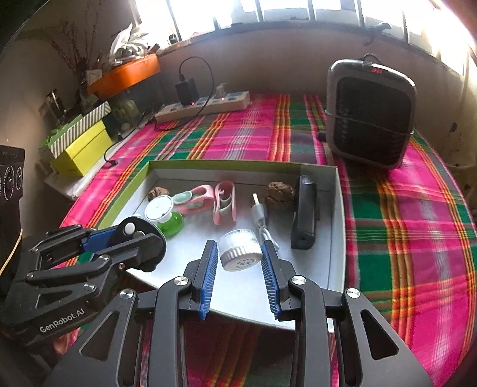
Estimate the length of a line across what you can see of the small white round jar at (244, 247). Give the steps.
Real size ≈ 2.5 cm
Endpoints: (219, 254), (259, 244)
Size in the image = √((259 - 219)² + (254 - 244)²) = 41 px
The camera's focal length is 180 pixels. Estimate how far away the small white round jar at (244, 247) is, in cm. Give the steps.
Depth = focal length × real size / size in the image = 180 × 2.5 / 41 = 11.0 cm
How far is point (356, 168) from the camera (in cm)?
20.1
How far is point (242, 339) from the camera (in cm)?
11.1
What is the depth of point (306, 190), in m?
0.158
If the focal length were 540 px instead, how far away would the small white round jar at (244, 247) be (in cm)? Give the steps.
Depth = focal length × real size / size in the image = 540 × 2.5 / 41 = 32.9 cm
